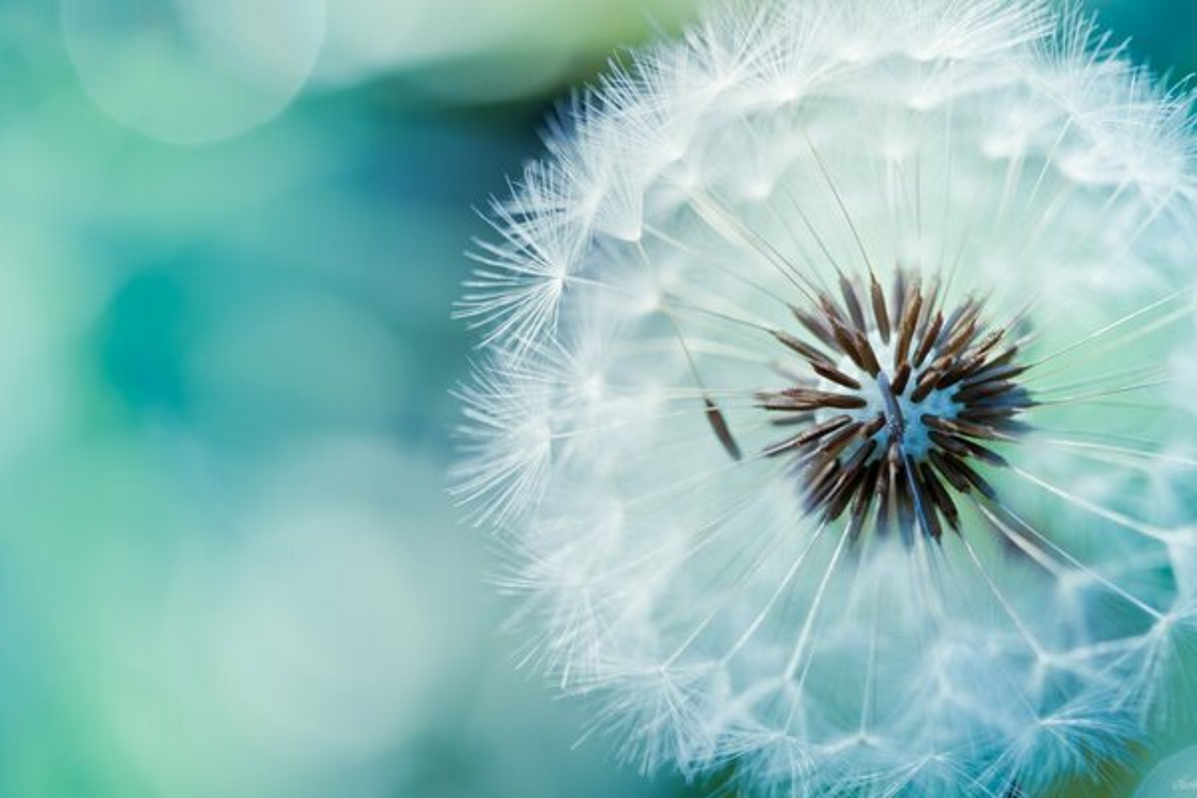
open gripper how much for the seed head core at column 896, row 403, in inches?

0.6 in

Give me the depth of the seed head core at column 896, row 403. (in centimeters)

9.9 cm

